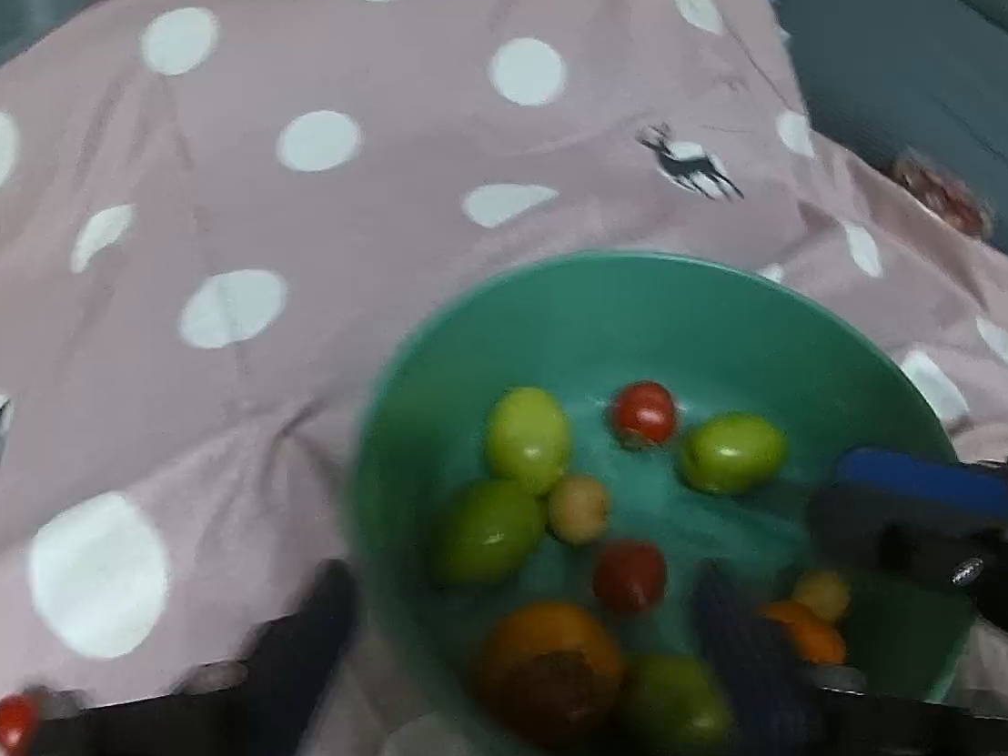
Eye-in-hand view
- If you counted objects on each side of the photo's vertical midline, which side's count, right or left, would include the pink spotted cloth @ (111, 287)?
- left
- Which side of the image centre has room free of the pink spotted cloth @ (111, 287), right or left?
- right
